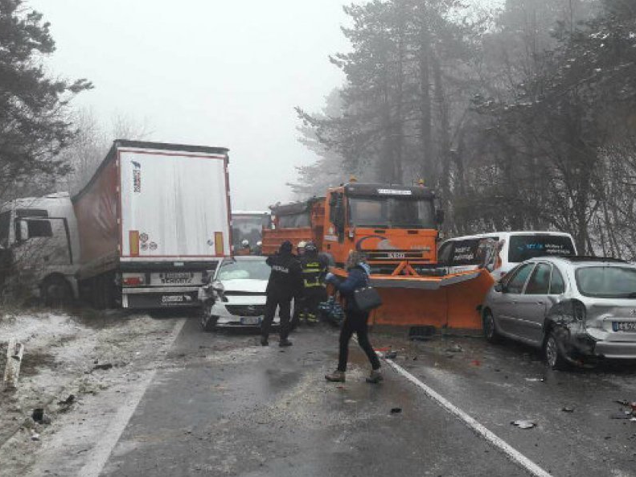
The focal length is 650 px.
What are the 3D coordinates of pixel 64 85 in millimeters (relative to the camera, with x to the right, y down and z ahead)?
(-8784, -5304, 22687)

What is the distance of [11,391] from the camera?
761cm

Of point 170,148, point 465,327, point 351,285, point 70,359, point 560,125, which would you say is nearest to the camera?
point 351,285

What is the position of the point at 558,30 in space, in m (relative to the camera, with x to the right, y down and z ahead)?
(7.87, -6.82, 20.89)

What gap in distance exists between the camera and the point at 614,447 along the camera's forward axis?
5.34m

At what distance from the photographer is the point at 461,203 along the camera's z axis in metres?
23.1

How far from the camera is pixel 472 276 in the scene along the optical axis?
11553 millimetres

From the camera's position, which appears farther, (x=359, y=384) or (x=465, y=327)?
(x=465, y=327)

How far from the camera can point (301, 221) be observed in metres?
17.7

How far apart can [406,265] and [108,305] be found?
26.4 feet

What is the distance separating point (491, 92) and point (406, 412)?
26.2m

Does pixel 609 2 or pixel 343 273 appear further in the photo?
pixel 609 2

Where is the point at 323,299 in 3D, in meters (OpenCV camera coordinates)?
(0.12, 1.29, 13.66)

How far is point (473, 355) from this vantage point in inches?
402

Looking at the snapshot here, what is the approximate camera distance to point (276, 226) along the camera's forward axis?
65.8 ft

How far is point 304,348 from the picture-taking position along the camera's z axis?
10723mm

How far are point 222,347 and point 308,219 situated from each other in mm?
6669

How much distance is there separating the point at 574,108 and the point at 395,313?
11091 millimetres

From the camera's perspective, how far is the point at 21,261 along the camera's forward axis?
1371 cm

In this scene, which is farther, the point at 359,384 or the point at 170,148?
the point at 170,148

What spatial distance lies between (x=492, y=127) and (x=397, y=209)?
30.2 feet

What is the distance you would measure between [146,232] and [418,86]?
87.6ft

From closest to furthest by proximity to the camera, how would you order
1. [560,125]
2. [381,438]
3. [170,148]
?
[381,438] < [170,148] < [560,125]
